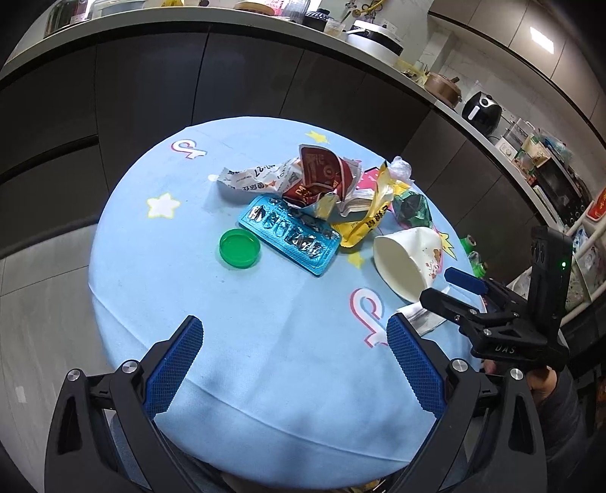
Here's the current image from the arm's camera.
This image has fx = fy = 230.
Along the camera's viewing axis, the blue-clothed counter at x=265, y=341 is 17 centimeters out.
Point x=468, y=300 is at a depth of 28 centimeters.
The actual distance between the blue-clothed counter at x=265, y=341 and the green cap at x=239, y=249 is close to 8 centimeters.
